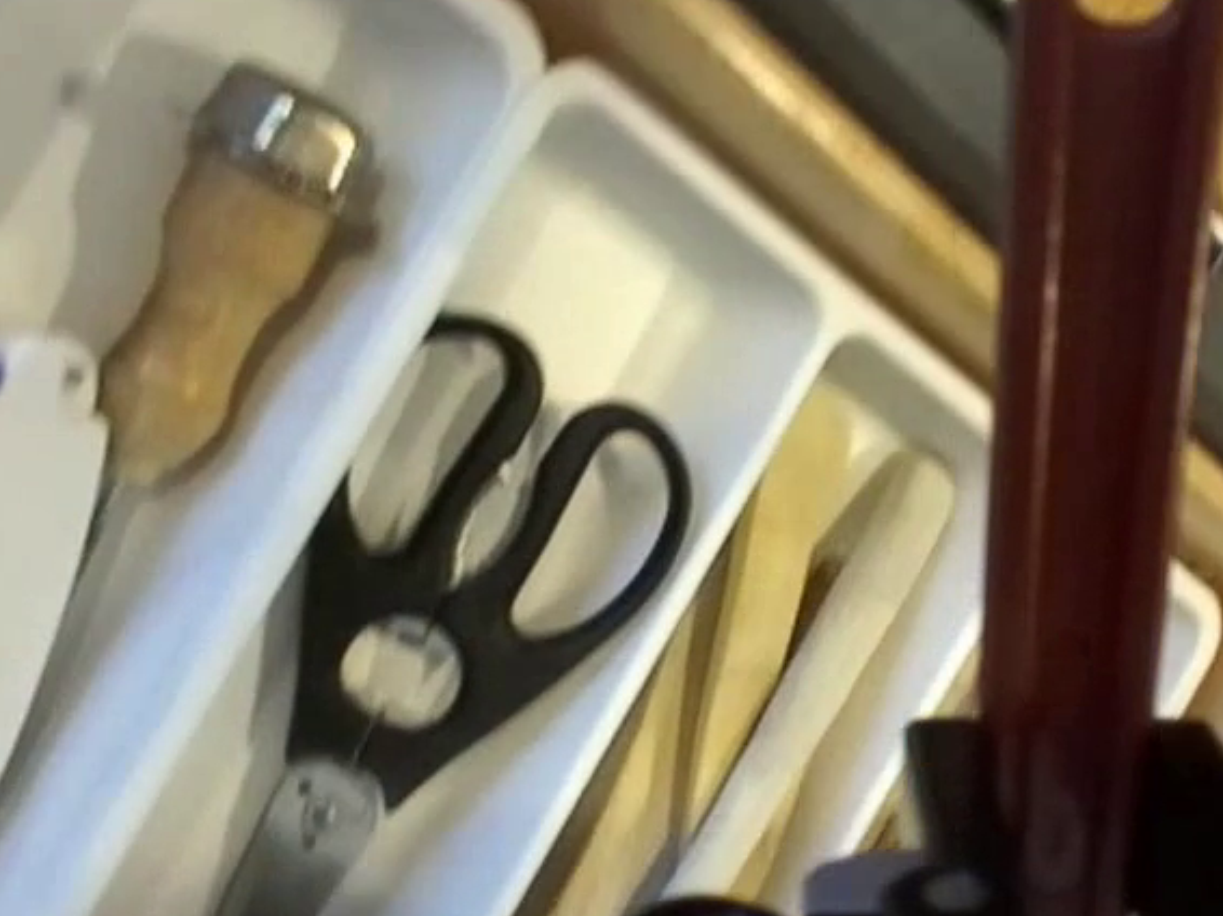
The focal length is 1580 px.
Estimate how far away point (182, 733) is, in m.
0.32
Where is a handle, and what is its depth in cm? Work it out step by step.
Pixel: (243, 234)
Opposite edges: (119, 480), (267, 182)
Apparent size = √((267 - 119)² + (480 - 182)²) = 333 px
Actual size ≈ 6.7 cm
Depth = focal length × actual size / apparent size = 1580 × 6.7 / 333 = 31.8 cm
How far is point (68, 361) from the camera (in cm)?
30.5
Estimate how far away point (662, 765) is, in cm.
40.7
